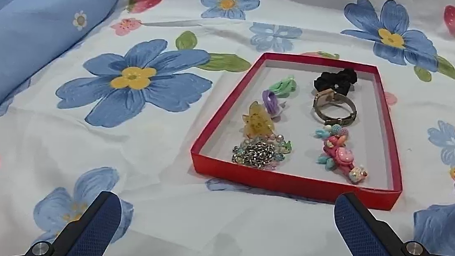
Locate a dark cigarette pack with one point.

not in this picture

What's the range from the camera to the watch? (in m) Digits only.

0.348

Any black scrunchie in view?

yes

Does the photo show a yellow clip?

yes

Give a pixel on a red tray, and its distance along the optical axis in m.

(294, 184), 0.221 m

